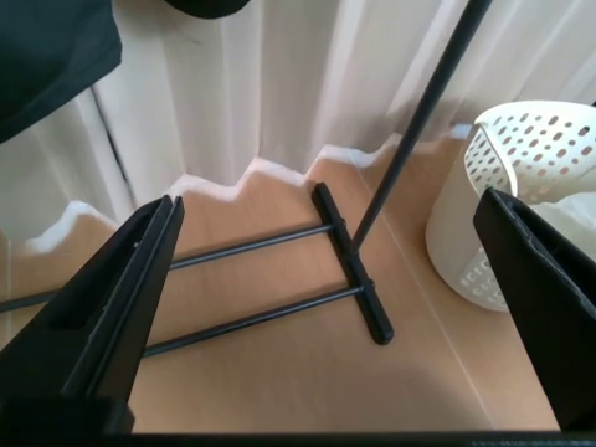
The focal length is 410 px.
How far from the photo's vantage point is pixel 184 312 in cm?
83.6

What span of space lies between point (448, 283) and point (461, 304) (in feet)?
0.182

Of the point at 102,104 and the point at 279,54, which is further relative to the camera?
the point at 279,54

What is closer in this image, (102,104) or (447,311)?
(102,104)

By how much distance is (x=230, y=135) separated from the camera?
82.9cm

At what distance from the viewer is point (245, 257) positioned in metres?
0.918

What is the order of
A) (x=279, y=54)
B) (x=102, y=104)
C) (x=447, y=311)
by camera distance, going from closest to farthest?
(x=102, y=104) → (x=279, y=54) → (x=447, y=311)

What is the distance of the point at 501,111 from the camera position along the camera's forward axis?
82.3cm

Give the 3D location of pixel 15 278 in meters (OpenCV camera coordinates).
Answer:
(-0.580, 0.114, 0.825)

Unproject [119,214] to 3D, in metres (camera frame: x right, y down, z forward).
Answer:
(-0.379, -0.020, 0.860)

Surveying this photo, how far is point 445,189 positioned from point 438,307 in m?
0.266

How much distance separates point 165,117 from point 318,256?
442 mm

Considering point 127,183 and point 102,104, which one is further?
point 127,183

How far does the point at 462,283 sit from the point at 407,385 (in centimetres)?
24.6

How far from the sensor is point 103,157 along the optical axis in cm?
71.0

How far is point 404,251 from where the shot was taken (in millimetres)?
981

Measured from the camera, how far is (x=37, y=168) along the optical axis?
2.460 ft

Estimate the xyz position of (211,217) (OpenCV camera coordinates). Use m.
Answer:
(-0.206, -0.013, 0.966)

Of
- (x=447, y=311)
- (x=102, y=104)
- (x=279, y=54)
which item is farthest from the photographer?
(x=447, y=311)

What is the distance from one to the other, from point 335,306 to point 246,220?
29.2 cm

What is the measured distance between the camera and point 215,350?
802 mm

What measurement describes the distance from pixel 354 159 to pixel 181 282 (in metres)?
0.559

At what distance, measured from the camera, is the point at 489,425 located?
2.586 ft
